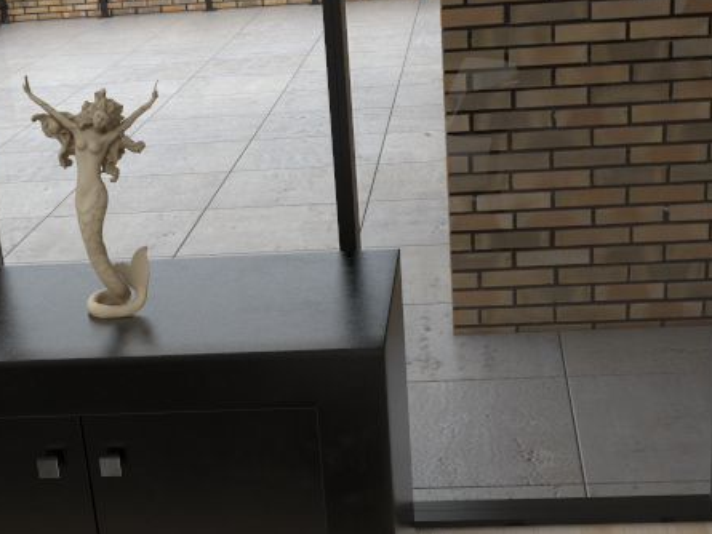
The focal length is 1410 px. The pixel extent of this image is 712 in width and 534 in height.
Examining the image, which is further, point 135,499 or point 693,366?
point 693,366

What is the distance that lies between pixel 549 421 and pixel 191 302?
3.29 feet

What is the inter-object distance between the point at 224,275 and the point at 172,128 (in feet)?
1.41

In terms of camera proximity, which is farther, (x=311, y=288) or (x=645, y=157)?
(x=645, y=157)

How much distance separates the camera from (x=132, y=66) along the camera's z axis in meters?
3.17

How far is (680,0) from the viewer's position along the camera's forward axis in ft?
10.0

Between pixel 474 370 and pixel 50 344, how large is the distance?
1107 mm

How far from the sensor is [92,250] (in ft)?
8.93

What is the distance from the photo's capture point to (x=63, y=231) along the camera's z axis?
330 cm

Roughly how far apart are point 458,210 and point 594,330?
42cm

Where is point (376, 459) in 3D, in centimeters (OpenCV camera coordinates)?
(4, 35, 255)

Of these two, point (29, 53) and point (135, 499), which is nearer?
point (135, 499)

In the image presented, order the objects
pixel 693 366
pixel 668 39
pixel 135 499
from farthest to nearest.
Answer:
1. pixel 693 366
2. pixel 668 39
3. pixel 135 499

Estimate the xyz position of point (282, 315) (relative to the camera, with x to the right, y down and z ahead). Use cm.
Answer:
(-14, 9, 269)

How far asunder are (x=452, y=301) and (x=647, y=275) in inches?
17.5

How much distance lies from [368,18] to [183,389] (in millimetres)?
1000

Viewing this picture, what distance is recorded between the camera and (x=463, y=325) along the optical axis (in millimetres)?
3293

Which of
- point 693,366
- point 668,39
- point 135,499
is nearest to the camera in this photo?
point 135,499

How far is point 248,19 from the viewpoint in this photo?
3128 mm

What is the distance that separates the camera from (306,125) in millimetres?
3184

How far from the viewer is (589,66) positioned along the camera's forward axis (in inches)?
122

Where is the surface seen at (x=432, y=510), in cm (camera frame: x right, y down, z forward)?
(19, 60, 344)

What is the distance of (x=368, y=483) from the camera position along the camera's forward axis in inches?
101
